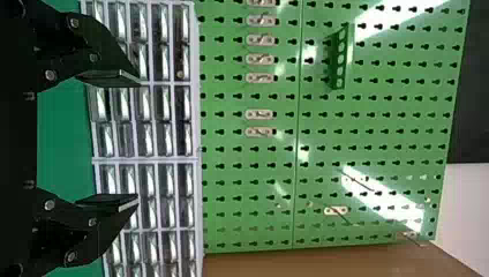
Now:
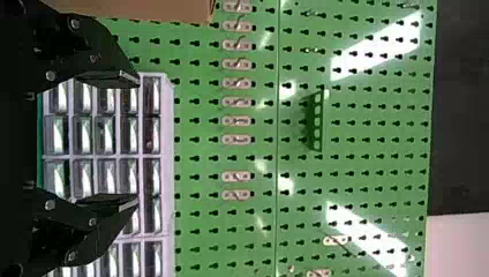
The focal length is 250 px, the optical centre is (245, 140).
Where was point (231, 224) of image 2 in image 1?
[253, 160]
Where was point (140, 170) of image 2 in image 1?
[172, 97]
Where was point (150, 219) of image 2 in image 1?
[182, 142]
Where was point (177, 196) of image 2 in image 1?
[203, 132]
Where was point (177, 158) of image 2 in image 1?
[202, 95]
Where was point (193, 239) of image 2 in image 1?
[218, 173]
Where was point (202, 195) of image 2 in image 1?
[226, 132]
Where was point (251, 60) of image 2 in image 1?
out of view
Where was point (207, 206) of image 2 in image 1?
[231, 142]
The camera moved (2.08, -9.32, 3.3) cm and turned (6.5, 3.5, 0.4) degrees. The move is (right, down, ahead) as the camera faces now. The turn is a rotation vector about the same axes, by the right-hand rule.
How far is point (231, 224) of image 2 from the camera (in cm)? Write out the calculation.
In image 1: (253, 160)
Lens distortion: small
Corrected for the turn = (253, 160) rotated by (-6.5, -3.5, -0.4) degrees = (238, 189)
Parallax in y = 189 - 224 = -35 px
Pixels from centre = 189 - 140 = 49 px
Depth = (focal length · move down - pixels from centre · move ahead) / parallax = (250 · (-9.32) - 49 · 3.3) / (-35) = (-2330 - 161.7) / (-35) = -2491.7 / (-35) = 71.2 cm
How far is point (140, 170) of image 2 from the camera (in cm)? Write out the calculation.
In image 1: (172, 97)
Lens distortion: small
Corrected for the turn = (172, 97) rotated by (-6.5, -3.5, -0.4) degrees = (156, 126)
Parallax in y = 126 - 170 = -44 px
Pixels from centre = 126 - 140 = -14 px
Depth = (focal length · move down - pixels from centre · move ahead) / parallax = (250 · (-9.32) - (-14) · 3.3) / (-44) = (-2330 - (-46.2)) / (-44) = -2283.8 / (-44) = 51.9 cm
